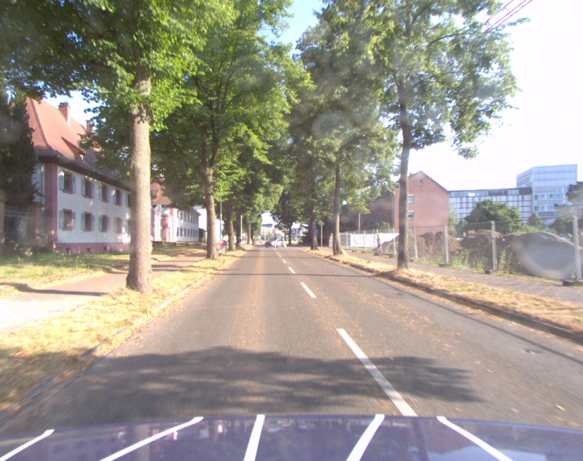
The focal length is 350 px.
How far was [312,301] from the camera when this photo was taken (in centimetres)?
946

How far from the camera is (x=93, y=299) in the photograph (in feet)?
27.6

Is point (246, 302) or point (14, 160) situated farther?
point (14, 160)

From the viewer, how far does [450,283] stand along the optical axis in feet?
40.4

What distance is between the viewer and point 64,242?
25.5 meters

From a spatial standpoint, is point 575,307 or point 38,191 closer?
point 575,307

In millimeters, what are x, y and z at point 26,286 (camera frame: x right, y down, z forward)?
(-7638, 1587, 9391)

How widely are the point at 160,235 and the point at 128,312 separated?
4612 cm

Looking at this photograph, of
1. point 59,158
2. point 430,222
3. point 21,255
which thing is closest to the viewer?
point 21,255

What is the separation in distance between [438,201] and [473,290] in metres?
55.7

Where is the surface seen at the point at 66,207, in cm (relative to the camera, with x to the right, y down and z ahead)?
(-1755, -181, 2585)

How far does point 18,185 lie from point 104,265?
10634 mm

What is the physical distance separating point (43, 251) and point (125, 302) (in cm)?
1998

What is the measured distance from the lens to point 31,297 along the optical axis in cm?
845

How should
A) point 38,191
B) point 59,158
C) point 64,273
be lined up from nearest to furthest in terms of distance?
point 64,273 → point 38,191 → point 59,158

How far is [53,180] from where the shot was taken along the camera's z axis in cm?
2418

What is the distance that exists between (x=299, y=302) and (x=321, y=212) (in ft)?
101

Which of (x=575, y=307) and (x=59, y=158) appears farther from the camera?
(x=59, y=158)

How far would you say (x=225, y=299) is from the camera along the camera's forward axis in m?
9.41

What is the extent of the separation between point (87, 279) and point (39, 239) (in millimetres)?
14402

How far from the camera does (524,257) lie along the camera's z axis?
25.4 meters

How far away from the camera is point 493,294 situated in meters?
10.2

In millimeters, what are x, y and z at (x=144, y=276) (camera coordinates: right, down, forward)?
(-3597, 1113, 8188)
